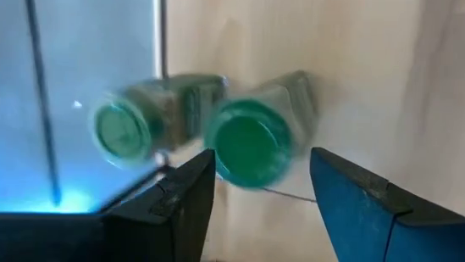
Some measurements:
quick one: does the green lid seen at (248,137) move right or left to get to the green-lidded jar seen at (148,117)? left
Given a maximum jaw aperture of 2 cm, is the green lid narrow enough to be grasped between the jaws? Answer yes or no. no
